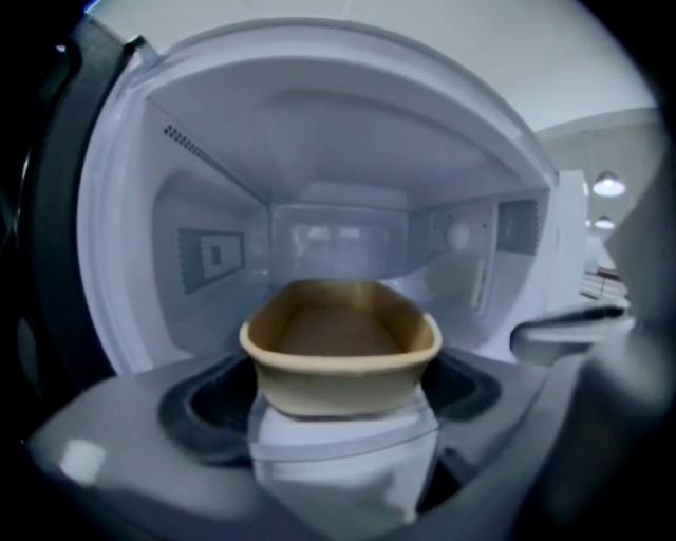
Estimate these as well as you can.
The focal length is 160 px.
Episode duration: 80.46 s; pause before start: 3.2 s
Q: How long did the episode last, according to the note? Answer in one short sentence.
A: The episode lasted 80.46 s.
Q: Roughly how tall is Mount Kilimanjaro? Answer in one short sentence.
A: Mount Kilimanjaro is about 5,895 metres tall.
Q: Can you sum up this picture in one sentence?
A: A gripper holds an empty tan container with rounded corners in front of the open, light-coloured interior of what looks like a microwave.
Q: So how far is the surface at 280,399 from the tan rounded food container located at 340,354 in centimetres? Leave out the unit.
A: 5.8
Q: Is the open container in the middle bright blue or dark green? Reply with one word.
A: Tan
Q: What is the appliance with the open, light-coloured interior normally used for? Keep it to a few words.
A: Heating food
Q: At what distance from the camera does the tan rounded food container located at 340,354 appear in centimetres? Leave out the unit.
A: 11.4
